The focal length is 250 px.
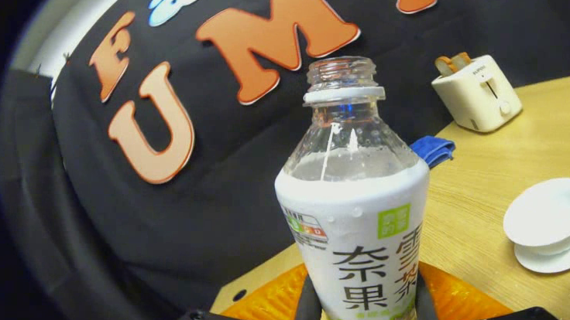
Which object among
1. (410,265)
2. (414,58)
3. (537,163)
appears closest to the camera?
(410,265)

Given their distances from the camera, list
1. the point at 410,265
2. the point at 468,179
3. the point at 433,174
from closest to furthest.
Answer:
the point at 410,265 < the point at 468,179 < the point at 433,174

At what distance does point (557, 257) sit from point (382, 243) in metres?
0.20

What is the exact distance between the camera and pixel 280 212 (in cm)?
67.3

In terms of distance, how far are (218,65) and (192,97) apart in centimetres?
11.9

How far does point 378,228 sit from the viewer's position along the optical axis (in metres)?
0.07

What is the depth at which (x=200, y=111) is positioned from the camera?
645 millimetres

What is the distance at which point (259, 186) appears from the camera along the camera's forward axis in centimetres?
66.5

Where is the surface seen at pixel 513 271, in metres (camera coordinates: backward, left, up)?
(-0.137, -0.205, -0.130)

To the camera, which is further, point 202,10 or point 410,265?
point 202,10

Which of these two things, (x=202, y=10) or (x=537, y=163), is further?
(x=202, y=10)

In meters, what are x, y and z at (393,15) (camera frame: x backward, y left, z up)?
(-0.563, -0.281, 0.490)

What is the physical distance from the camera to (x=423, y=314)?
70 millimetres

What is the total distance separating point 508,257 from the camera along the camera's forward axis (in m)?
0.16

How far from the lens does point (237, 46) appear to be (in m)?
0.60

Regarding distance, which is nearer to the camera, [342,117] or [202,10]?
[342,117]

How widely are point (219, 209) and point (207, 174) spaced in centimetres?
11.5

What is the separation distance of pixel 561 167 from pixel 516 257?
186 millimetres

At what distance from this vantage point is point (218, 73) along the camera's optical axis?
626 mm

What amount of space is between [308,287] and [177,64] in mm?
726

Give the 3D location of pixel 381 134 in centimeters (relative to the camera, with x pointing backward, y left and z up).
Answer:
(-7.7, -3.2, 1.0)

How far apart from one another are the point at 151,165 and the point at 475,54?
3.607 ft

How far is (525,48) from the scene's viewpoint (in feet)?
1.28
